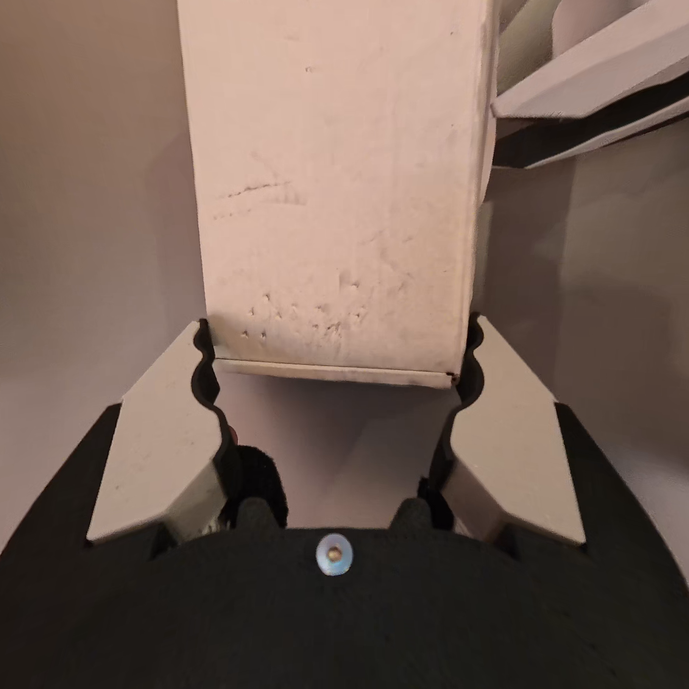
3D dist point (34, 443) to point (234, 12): 0.226 m
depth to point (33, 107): 0.147 m
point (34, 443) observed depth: 0.167 m
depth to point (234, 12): 0.100 m
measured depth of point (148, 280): 0.167 m
